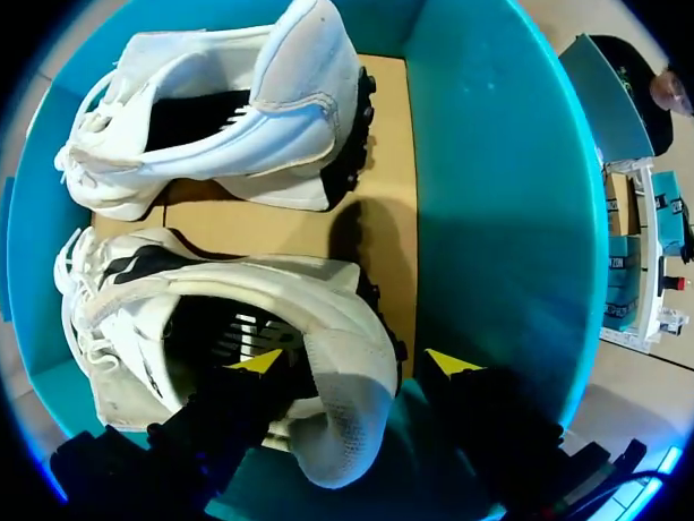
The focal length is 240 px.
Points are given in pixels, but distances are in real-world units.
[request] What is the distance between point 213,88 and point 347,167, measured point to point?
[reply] Roughly 0.111 m.
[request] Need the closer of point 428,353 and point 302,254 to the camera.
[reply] Point 428,353.
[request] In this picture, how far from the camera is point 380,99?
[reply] Roughly 0.161 m.
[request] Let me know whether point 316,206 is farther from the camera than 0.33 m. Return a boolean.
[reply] False
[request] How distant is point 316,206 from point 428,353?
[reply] Roughly 0.111 m.
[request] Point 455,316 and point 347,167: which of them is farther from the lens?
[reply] Point 347,167.
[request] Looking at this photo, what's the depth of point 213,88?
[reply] Roughly 0.110 m.
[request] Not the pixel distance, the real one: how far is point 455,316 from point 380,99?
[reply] Roughly 0.171 m.
